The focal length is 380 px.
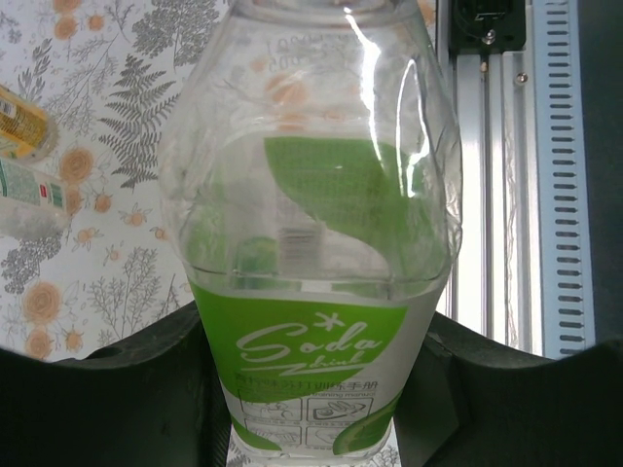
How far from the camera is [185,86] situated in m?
0.402

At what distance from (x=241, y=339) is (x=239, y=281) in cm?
1.4

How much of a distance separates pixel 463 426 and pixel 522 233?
317 millimetres

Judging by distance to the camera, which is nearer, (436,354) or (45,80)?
(436,354)

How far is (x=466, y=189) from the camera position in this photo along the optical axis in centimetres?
35.0

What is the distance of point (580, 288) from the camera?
32.2 centimetres

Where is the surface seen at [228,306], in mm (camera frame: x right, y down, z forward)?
(-15, 14, 74)

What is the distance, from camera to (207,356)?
9.6 centimetres

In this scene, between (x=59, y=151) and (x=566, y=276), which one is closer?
(x=566, y=276)

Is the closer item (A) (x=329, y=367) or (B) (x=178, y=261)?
(A) (x=329, y=367)

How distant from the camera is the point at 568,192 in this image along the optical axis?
13.29 inches

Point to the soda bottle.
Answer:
[311, 243]

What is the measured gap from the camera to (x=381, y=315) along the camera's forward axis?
73 millimetres

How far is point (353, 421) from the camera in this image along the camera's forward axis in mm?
98

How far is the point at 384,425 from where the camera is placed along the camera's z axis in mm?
108

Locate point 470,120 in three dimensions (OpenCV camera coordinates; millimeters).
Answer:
(156, -109, 362)

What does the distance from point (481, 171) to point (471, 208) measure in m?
0.037
